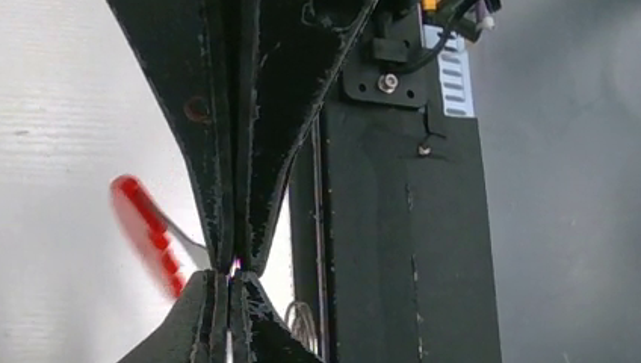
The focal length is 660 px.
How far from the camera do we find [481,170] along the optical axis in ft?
1.668

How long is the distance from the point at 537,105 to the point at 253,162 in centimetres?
47.4

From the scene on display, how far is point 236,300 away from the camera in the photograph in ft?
0.392

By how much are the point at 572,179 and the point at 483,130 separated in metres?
0.090

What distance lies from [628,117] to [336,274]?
1.047ft

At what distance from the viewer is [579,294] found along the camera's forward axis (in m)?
0.524

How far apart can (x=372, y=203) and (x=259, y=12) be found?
0.370 m

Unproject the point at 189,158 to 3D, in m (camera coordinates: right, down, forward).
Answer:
(-0.025, -0.004, 0.121)

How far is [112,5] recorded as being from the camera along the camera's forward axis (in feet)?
0.312

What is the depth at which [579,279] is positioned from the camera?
52.7 centimetres

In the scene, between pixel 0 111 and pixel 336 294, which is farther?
pixel 336 294

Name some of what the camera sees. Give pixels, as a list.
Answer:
- red band [148, 233]

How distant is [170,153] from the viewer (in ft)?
1.322

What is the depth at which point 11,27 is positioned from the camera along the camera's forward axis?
37.8 centimetres

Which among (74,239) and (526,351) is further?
(526,351)

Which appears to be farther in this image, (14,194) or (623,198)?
(623,198)

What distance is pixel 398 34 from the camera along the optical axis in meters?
0.492

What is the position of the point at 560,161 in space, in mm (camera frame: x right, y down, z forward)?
(187, -16, 549)
